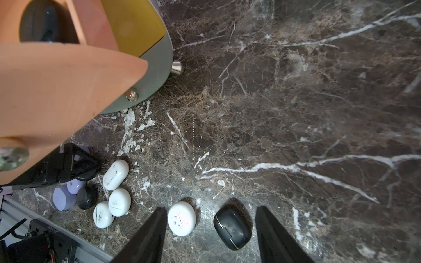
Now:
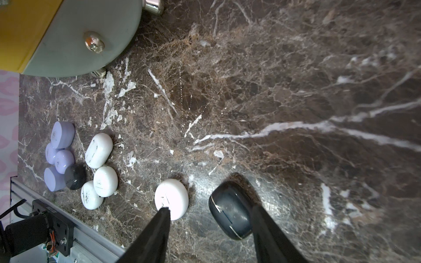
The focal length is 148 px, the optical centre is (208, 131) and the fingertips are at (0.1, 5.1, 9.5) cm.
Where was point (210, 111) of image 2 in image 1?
[216, 150]
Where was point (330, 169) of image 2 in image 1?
[298, 197]
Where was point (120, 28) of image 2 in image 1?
[151, 85]
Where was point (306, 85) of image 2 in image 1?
[281, 140]
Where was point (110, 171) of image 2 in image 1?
[125, 193]
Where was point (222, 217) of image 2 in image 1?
[224, 232]
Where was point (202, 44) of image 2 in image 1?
[211, 101]
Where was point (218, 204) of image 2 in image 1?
[221, 222]
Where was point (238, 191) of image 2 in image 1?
[236, 212]
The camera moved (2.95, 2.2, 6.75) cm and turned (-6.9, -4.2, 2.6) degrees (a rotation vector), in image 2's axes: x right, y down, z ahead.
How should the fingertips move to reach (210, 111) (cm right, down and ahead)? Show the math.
In image 1: (216, 150)
Lens distortion: small, but non-square pixels can throw off triangulation
Depth ~ 18.7 cm
Right of the camera = (x - centre x) * depth / focal length = (210 - 208) * 18.7 / 148 = 0.3 cm
Down from the camera = (y - centre y) * depth / focal length = (111 - 131) * 18.7 / 148 = -2.5 cm
Offset = (right, down, depth) - fingertips = (0.3, -2.5, 18.7) - (0.1, 5.1, 9.5) = (0.2, -7.6, 9.2) cm
Between the fingers? no
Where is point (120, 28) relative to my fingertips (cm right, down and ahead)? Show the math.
In image 1: (151, 85)
Lens distortion: small, but non-square pixels can throw off triangulation
Depth ~ 19.7 cm
Right of the camera ~ -11.8 cm
Down from the camera ~ -13.0 cm
Offset = (right, down, depth) - fingertips = (-11.8, -13.0, 19.7) - (0.1, 5.1, 9.5) = (-11.9, -18.1, 10.2) cm
Between the fingers? no
